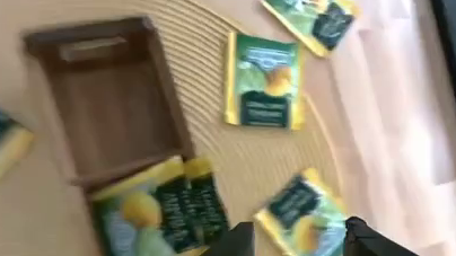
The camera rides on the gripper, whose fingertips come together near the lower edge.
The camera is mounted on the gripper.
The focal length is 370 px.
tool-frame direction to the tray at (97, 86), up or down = up
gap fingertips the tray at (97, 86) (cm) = 21.3
